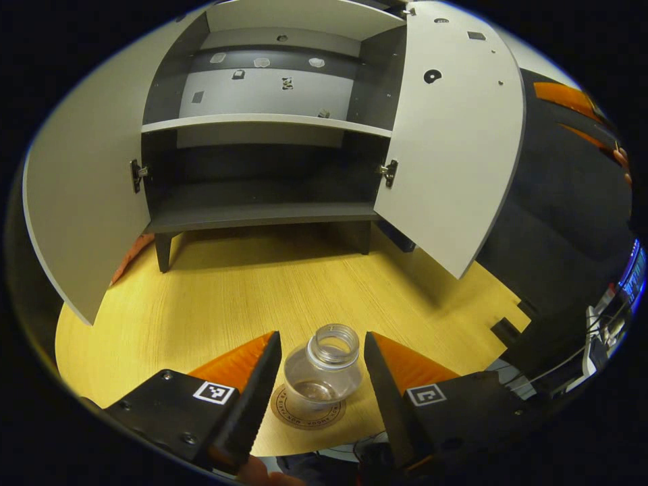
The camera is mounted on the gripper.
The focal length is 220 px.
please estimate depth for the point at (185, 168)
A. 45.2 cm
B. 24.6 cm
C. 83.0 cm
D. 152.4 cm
A.
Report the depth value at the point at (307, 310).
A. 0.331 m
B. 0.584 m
A.
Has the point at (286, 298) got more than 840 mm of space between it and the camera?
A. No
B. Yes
A.
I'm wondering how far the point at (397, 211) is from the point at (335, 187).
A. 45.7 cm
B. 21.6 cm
B.
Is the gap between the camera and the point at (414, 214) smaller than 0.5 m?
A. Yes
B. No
A.
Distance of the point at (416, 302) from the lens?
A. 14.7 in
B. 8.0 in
A.
